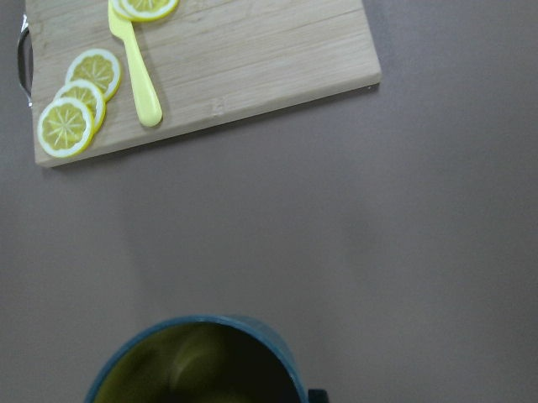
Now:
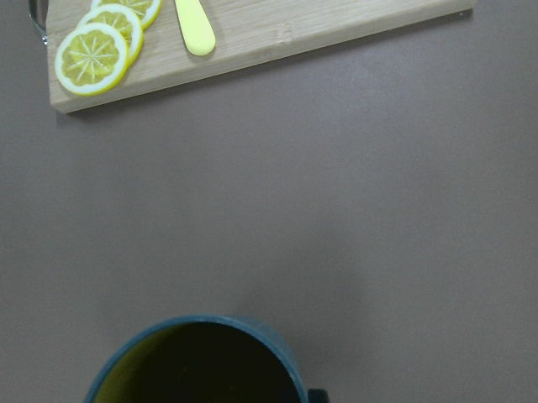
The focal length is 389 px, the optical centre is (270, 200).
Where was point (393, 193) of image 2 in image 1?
[301, 244]
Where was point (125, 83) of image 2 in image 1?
[92, 147]
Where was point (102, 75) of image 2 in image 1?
[73, 142]
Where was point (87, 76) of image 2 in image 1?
[61, 142]
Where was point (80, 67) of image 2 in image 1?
[56, 134]
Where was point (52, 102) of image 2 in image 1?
[37, 162]
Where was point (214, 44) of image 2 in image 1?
[161, 116]
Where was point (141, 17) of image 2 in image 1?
[104, 91]
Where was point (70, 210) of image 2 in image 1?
[53, 248]
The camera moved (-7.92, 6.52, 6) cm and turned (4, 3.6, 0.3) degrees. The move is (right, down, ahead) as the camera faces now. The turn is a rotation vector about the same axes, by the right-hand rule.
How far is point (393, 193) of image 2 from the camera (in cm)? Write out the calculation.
Same point in image 1: (301, 244)
Lens distortion: small
With the camera's turn undone = (301, 244) rotated by (-4, -3.6, -0.3) degrees = (277, 271)
Parallax in x = 277 - 393 = -116 px
Pixels from centre = 277 - 270 = 7 px
Depth = (focal length × move right - pixels from centre × move ahead) / parallax = (389 × (-7.92) - 7 × 6) / (-116) = (-3080.88 - 42) / (-116) = -3122.88 / (-116) = 26.9 cm
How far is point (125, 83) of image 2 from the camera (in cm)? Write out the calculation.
Same point in image 1: (92, 147)
Lens distortion: small
With the camera's turn undone = (92, 147) rotated by (-4, -3.6, -0.3) degrees = (63, 174)
Parallax in y = 174 - 83 = 91 px
Pixels from centre = 174 - 200 = -26 px
Depth = (focal length × move down - pixels from centre × move ahead) / parallax = (389 × 6.52 - (-26) × 6) / 91 = (2536.28 - (-156)) / 91 = 2692.28 / 91 = 29.6 cm
